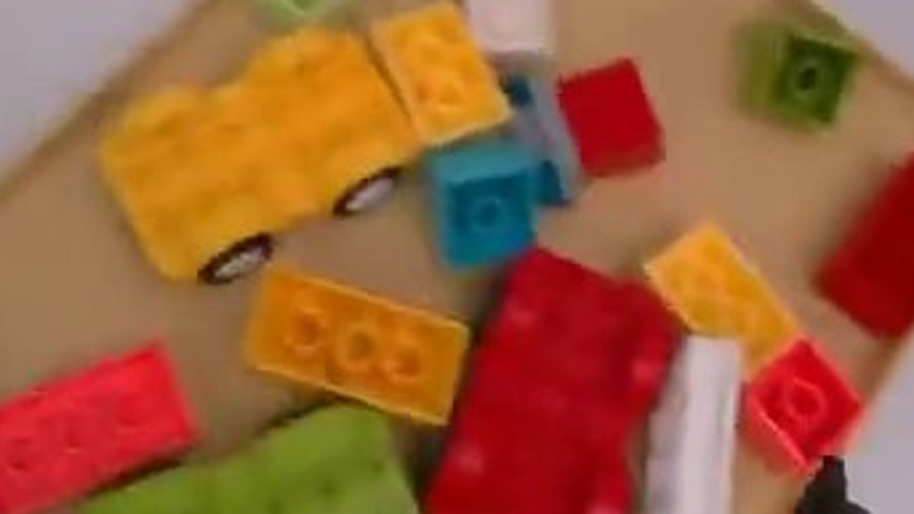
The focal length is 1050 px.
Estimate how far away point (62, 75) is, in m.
0.37
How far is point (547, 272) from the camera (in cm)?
33.4
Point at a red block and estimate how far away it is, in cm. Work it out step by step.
Position in the image: (115, 416)
Opposite edges: (54, 382), (97, 485)
Span in the image = sqrt((97 - 54)^2 + (485 - 382)^2) = 112 px
Physical span ≈ 3.4 cm
Depth = focal length * physical span / span in the image = 1050 * 3.4 / 112 = 31.9 cm
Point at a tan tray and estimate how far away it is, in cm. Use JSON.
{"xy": [33, 286], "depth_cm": 33.5}
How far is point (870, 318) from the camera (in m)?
0.36
